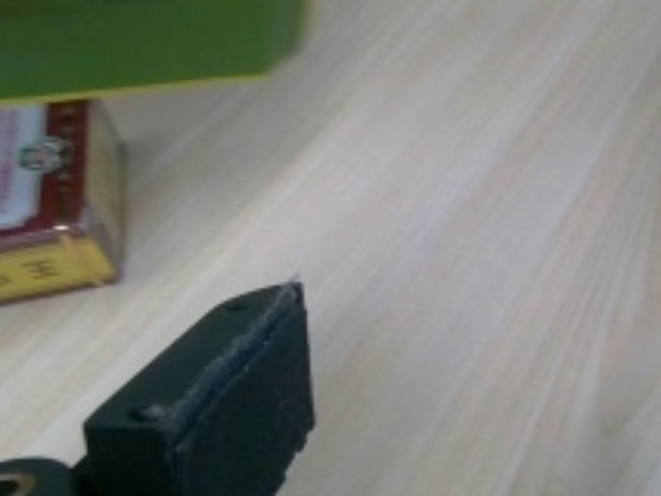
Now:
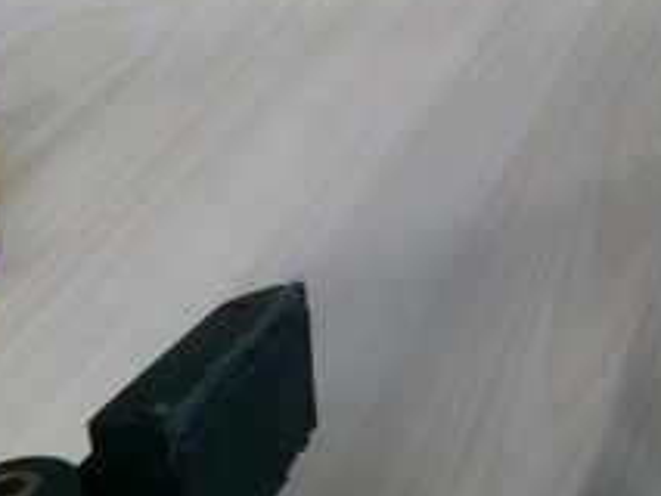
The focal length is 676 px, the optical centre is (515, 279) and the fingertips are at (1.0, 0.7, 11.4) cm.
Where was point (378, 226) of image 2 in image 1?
[451, 256]
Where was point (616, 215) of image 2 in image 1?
out of view
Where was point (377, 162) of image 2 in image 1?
[451, 200]
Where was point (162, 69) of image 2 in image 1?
[264, 109]
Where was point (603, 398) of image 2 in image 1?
[649, 422]
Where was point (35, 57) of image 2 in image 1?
[158, 93]
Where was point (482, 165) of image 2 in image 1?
[545, 207]
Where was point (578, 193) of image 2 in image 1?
[631, 236]
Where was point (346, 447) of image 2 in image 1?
[417, 451]
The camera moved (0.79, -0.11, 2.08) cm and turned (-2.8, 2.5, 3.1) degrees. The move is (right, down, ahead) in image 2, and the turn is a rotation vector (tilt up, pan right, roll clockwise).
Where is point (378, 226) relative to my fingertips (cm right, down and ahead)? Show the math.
Same point in image 1: (451, 256)
Lens distortion: small
Corrected for the turn = (451, 256) rotated by (2.8, -2.5, -3.1) degrees = (419, 227)
Shift in x = 419 − 378 = 41 px
Pixels from centre = 419 − 515 = -96 px
Depth = (focal length × move right − pixels from centre × move ahead) / shift = (676 × 0.79 − (-96) × 2.08) / 41 = (534.04 − (-199.68)) / 41 = 733.72 / 41 = 17.9 cm
Right of the camera = (x − centre x) × depth / focal length = (378 − 515) × 17.9 / 676 = -3.6 cm
Down from the camera = (y − centre y) × depth / focal length = (226 − 279) × 17.9 / 676 = -1.4 cm
From the fingertips = (right, down, depth) − fingertips = (-3.6, -1.4, 17.9) − (1.0, 0.7, 11.4) = (-4.6, -2.1, 6.5) cm
Would the fingertips close on that exact spot? no
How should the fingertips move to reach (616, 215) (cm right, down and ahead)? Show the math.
Same point in image 1: out of view, so can't triangulate
Depth ≈ 18.5 cm
Right of the camera = (x − centre x) × depth / focal length = (616 − 515) × 18.5 / 676 = 2.8 cm
Down from the camera = (y − centre y) × depth / focal length = (215 − 279) × 18.5 / 676 = -1.8 cm
From the fingertips = (right, down, depth) − fingertips = (2.8, -1.8, 18.5) − (1.0, 0.7, 11.4) = (1.8, -2.5, 7.1) cm
Would the fingertips close on that exact spot? no
